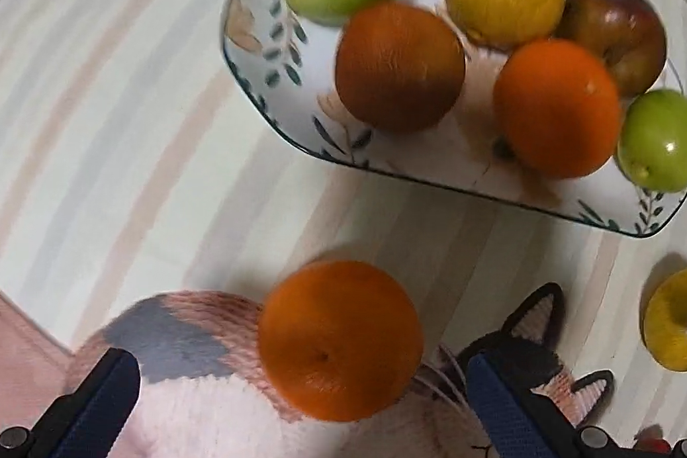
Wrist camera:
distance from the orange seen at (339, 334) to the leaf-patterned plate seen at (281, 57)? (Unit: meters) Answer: Approximately 0.129 meters.
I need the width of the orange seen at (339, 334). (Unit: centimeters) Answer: Approximately 5.8 centimeters.
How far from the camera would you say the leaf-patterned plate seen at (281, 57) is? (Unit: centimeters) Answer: Approximately 18.1 centimeters.
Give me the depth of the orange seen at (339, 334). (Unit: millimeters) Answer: Approximately 131 millimeters.
